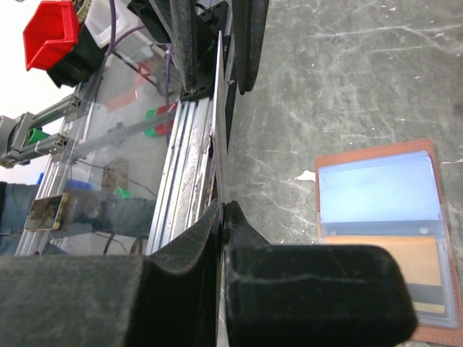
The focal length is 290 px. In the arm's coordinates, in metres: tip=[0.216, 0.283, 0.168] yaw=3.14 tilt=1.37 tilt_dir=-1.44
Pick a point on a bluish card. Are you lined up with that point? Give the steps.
Bluish card: at (380, 191)
Spot straight below the gripper: (328, 249)
Gap right in the image ≈ 0.057 m
Gap up in the image ≈ 0.043 m
Image right, in the arm's axes = (cos(yaw), sin(yaw)) = (cos(3.14), sin(3.14)) = (-1.000, 0.002)
Image up, in the arm's axes = (-sin(yaw), cos(yaw)) = (-0.002, -1.000)
Move = gap right × image right + gap up × image up = 0.057 × (-1.000, 0.002) + 0.043 × (-0.002, -1.000) = (-0.057, -0.043) m
Target = tip + move = (0.216, 0.283) + (-0.057, -0.043) = (0.159, 0.240) m
Distance to move = √((-0.057)² + (-0.043)²) = 0.071 m
Lined up (within 0.02 m)? 0.071 ≥ 0.02, so no
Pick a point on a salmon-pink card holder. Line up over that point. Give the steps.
Salmon-pink card holder: at (431, 155)
Spot straight below the gripper: (328, 249)
Gap right in the image ≈ 0.103 m
Gap up in the image ≈ 0.070 m
Image right, in the arm's axes = (cos(yaw), sin(yaw)) = (cos(3.14), sin(3.14)) = (-1.000, 0.002)
Image up, in the arm's axes = (-sin(yaw), cos(yaw)) = (-0.002, -1.000)
Move = gap right × image right + gap up × image up = 0.103 × (-1.000, 0.002) + 0.070 × (-0.002, -1.000) = (-0.103, -0.070) m
Target = tip + move = (0.216, 0.283) + (-0.103, -0.070) = (0.113, 0.213) m
Distance to move = √((-0.103)² + (-0.070)²) = 0.125 m
Lined up before moving (within 0.02 m)? 0.125 ≥ 0.02, so no
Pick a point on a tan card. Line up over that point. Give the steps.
Tan card: at (423, 263)
Spot straight below the gripper: (328, 249)
Gap right in the image ≈ 0.075 m
Gap up in the image ≈ -0.020 m
Image right, in the arm's axes = (cos(yaw), sin(yaw)) = (cos(3.14), sin(3.14)) = (-1.000, 0.002)
Image up, in the arm's axes = (-sin(yaw), cos(yaw)) = (-0.002, -1.000)
Move = gap right × image right + gap up × image up = 0.075 × (-1.000, 0.002) + (-0.020) × (-0.002, -1.000) = (-0.075, 0.020) m
Target = tip + move = (0.216, 0.283) + (-0.075, 0.020) = (0.141, 0.303) m
Distance to move = √((-0.075)² + 0.020²) = 0.078 m
Lined up before moving (within 0.02 m)? 0.078 ≥ 0.02, so no
